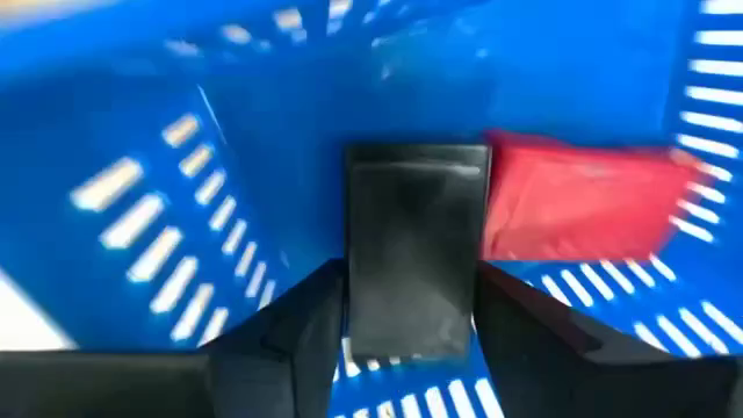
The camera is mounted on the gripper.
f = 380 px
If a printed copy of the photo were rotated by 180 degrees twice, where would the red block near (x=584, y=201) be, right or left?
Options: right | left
right
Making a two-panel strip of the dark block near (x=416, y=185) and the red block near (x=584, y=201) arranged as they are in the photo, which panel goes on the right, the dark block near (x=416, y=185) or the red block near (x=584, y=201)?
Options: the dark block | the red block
the red block
